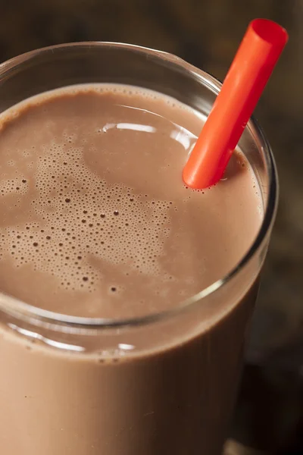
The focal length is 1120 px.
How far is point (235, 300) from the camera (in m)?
0.289
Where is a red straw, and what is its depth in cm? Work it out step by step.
Position in the image: (235, 102)
Endpoints: (195, 187), (273, 22)
Size in pixels = √((273 - 195)² + (187 - 22)²) = 183 px
Physical size ≈ 4.8 cm
Distance from the camera = focal length · physical size / size in pixels = 1120 · 4.8 / 183 = 29.4 cm
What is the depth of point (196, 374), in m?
0.294
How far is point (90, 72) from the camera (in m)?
0.341
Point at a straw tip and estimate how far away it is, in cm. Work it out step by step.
Position in the image: (270, 31)
Endpoints: (251, 22), (287, 40)
Size in pixels = √((287 - 251)² + (40 - 22)²) = 40 px
Physical size ≈ 1.0 cm
Distance from the camera = focal length · physical size / size in pixels = 1120 · 1.0 / 40 = 28.0 cm
